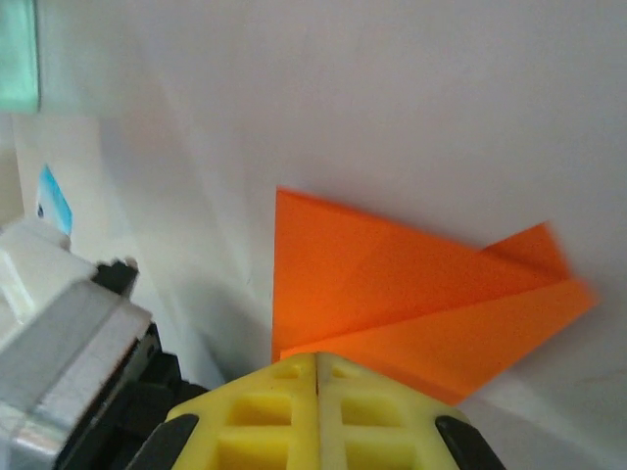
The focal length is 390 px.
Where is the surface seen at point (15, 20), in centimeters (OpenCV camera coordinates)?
(-27.1, -19.7, 34.9)

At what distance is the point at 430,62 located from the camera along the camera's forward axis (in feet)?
0.322

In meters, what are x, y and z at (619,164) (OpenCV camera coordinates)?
(0.060, -0.014, 0.074)

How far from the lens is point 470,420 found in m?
0.104

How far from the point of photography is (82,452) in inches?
5.01

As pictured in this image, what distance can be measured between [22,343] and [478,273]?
0.110 metres

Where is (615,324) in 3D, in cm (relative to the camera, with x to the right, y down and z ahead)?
(6.3, 1.8, 7.8)

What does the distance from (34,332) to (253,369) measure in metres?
0.104

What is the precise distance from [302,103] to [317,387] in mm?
95

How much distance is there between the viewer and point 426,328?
10.9 cm

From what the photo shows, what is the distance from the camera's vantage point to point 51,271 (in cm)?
10.8

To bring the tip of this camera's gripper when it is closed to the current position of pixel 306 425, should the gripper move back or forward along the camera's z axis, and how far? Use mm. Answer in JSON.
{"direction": "back", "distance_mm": 33}

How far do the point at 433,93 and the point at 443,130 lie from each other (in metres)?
0.010

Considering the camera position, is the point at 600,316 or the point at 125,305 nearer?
the point at 600,316

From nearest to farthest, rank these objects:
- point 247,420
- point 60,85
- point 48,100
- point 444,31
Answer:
point 247,420, point 444,31, point 60,85, point 48,100

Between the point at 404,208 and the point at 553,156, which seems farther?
the point at 404,208

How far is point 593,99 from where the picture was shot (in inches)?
2.98

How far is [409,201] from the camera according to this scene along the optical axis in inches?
4.27

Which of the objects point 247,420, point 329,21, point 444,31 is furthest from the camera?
point 329,21

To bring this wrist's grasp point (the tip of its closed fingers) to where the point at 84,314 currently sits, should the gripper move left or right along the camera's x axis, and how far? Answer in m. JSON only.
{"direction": "left", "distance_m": 0.060}

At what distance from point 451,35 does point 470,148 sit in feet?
0.092

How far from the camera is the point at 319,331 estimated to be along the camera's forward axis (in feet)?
0.460

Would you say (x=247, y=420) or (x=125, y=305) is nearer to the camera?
(x=247, y=420)

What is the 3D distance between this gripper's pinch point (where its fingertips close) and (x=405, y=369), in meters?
0.036

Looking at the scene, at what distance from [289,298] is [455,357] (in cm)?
6.7

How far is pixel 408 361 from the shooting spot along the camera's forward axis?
0.115m

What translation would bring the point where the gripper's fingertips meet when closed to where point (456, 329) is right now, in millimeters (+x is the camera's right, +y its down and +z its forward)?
(37, -8, 9)
